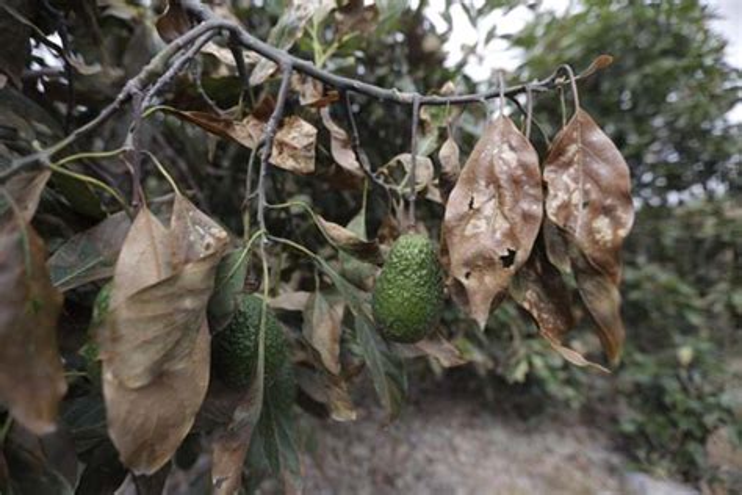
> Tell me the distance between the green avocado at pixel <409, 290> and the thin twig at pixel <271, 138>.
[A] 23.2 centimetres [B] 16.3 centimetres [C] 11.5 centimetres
[B]
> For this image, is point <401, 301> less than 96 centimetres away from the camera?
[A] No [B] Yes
[B]
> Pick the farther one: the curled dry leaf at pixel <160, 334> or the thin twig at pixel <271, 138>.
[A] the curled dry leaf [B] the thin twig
[B]
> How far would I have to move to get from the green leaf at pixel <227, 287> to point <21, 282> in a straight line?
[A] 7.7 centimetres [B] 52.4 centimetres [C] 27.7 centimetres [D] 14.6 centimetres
[D]
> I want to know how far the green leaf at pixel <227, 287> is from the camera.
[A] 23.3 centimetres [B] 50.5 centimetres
[B]
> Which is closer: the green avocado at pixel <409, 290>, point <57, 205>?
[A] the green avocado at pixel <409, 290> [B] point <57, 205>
[A]
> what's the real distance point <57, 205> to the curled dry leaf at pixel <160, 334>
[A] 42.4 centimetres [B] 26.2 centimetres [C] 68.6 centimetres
[B]
